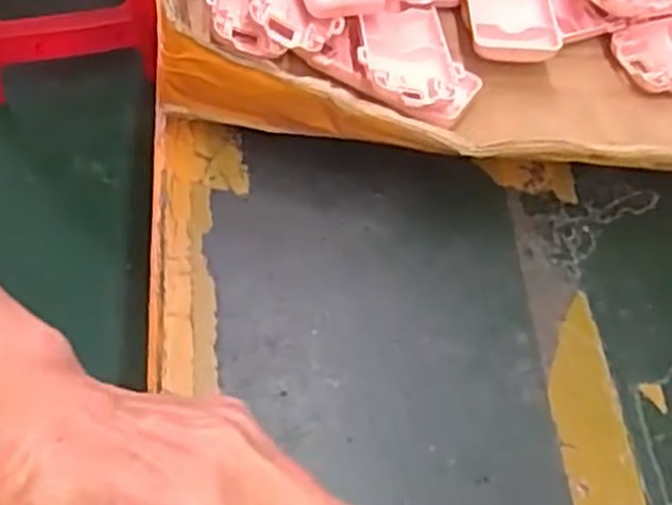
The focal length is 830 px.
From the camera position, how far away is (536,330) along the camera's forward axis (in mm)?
397

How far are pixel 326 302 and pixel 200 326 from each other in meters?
0.058

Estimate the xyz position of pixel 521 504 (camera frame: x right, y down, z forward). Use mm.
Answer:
(73, 98, 365)

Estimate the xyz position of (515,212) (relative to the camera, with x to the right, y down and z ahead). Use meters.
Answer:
(0.087, -0.022, 0.422)

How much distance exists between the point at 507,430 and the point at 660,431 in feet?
0.216

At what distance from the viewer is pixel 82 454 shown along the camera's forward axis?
254 millimetres

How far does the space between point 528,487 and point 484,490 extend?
0.018m

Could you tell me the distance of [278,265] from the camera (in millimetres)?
393

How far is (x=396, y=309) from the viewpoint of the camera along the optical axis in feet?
1.284

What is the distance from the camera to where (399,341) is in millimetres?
386

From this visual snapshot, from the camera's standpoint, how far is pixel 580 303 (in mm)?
406

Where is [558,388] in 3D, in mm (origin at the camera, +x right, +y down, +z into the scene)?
(95, 56, 387)

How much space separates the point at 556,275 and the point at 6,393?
255 mm

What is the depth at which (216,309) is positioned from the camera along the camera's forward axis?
1.247 ft

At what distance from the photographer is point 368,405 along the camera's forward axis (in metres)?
0.374

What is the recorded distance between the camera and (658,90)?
43.7 centimetres
